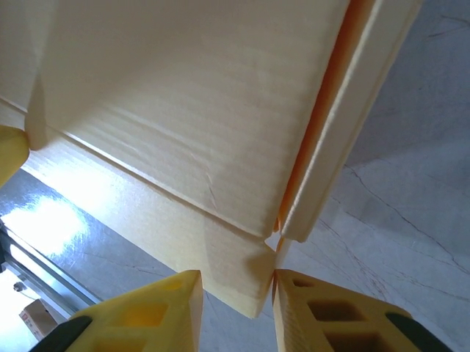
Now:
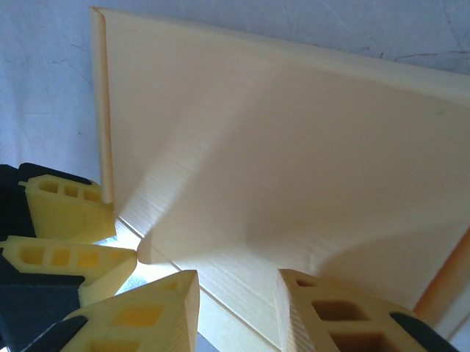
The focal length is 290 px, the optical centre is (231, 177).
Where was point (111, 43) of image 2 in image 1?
out of view
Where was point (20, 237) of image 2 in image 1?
out of view
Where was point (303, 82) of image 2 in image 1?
out of view
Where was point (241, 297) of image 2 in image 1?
[172, 160]
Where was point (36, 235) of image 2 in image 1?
out of view
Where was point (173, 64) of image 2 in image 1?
out of view
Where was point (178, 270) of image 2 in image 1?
[92, 153]
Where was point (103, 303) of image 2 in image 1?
on the gripper
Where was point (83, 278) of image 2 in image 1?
out of view
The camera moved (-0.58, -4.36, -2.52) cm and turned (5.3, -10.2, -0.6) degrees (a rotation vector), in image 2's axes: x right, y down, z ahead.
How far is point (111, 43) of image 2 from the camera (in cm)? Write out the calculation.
Same point in image 1: out of view, so can't triangulate
Depth ≈ 11.5 cm
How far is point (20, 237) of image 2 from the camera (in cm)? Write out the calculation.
Same point in image 1: out of view, so can't triangulate
Depth ≈ 13.2 cm
